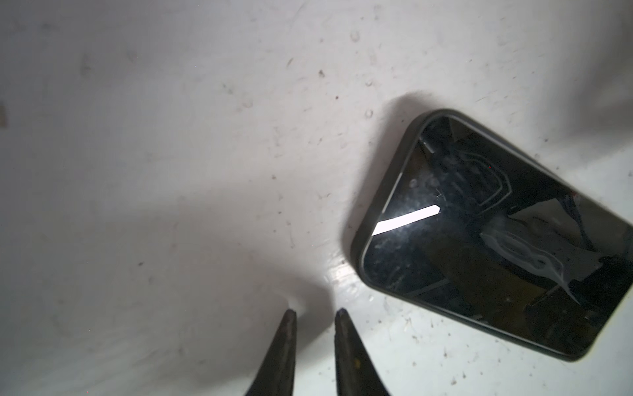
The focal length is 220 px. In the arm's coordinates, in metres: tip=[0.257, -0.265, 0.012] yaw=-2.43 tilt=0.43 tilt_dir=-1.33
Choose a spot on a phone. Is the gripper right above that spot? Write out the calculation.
Phone: at (480, 240)
Where the gripper would land: (310, 314)
Error right in the picture ≈ 0.079 m
Error up in the picture ≈ 0.030 m
Picture right, in the arm's axes = (cos(yaw), sin(yaw)) = (cos(-2.43), sin(-2.43)) = (-0.757, -0.653)
Picture up, in the arm's axes = (-sin(yaw), cos(yaw)) = (0.653, -0.757)
Move = error right × picture right + error up × picture up = 0.079 × (-0.757, -0.653) + 0.030 × (0.653, -0.757) = (-0.040, -0.074) m
Goal = tip + move = (0.257, -0.265) + (-0.040, -0.074) = (0.217, -0.339) m
Distance to move = √((-0.040)² + (-0.074)²) = 0.084 m
Lined up (within 0.02 m)? 0.084 ≥ 0.02, so no
